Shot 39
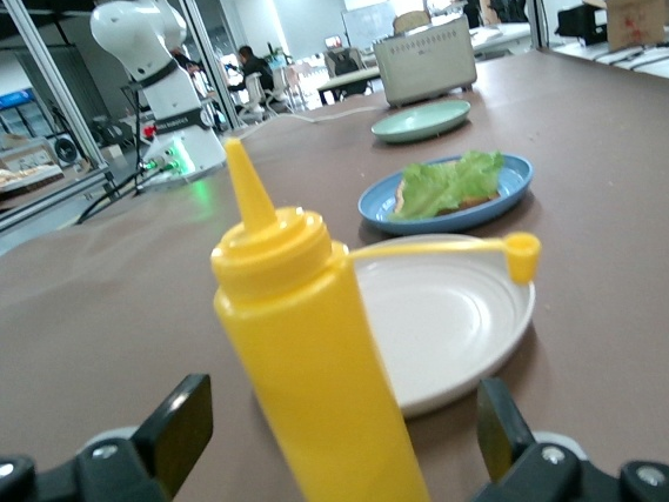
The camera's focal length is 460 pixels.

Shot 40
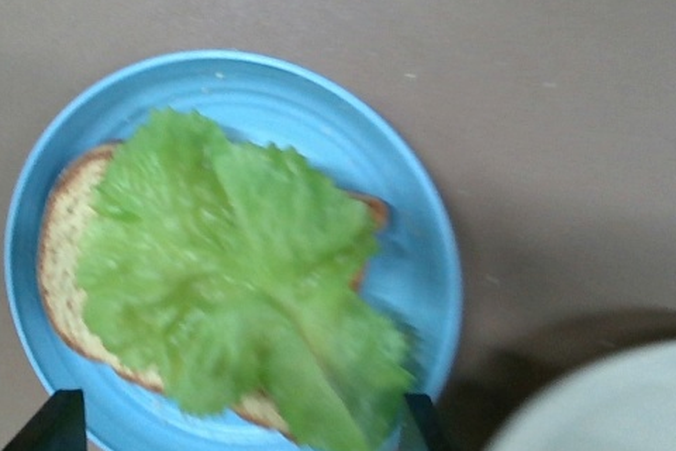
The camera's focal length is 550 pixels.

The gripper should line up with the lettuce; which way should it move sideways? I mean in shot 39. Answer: right
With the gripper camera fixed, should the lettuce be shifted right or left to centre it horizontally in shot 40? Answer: right
